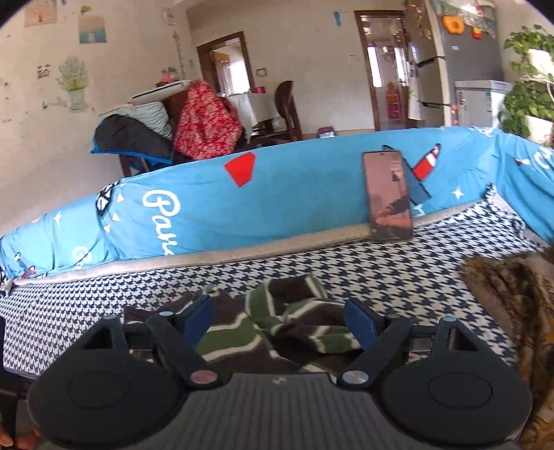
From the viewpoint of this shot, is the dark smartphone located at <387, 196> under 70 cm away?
Yes
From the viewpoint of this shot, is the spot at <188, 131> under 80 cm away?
No
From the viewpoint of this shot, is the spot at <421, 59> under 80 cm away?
No
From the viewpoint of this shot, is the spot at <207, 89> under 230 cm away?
Yes
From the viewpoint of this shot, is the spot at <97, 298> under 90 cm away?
Yes
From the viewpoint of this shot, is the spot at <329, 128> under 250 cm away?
No
